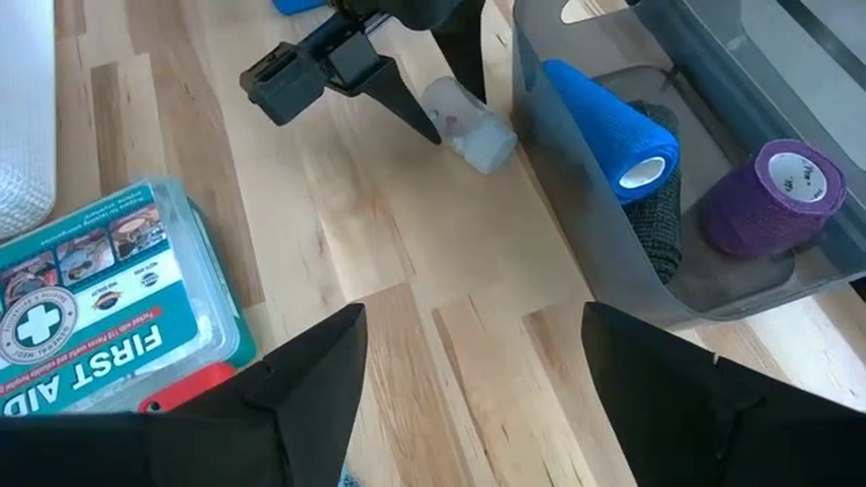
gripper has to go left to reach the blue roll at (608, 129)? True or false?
false
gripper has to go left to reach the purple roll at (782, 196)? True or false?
false
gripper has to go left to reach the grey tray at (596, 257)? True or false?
false
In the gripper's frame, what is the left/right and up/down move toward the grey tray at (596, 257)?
7.1 cm to the right and 3.2 cm down
